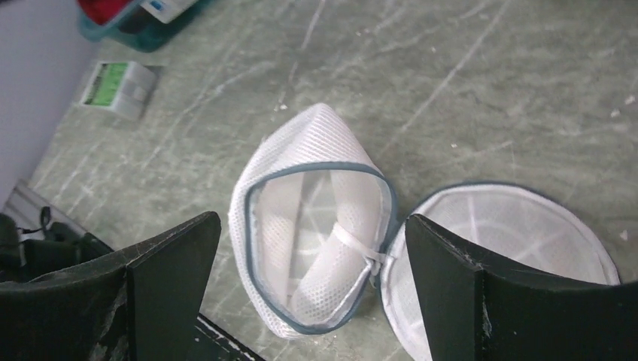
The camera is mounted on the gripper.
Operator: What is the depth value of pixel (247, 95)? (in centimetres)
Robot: 42.7 centimeters
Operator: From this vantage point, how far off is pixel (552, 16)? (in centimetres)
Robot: 28.9 centimeters
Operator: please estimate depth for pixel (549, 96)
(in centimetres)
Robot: 27.2 centimeters
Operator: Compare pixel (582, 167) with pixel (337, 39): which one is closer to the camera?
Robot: pixel (582, 167)
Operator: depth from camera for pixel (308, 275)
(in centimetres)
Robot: 28.2 centimeters
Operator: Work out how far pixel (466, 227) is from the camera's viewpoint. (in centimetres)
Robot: 25.7 centimeters
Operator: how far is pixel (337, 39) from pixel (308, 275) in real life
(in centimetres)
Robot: 27.4 centimeters
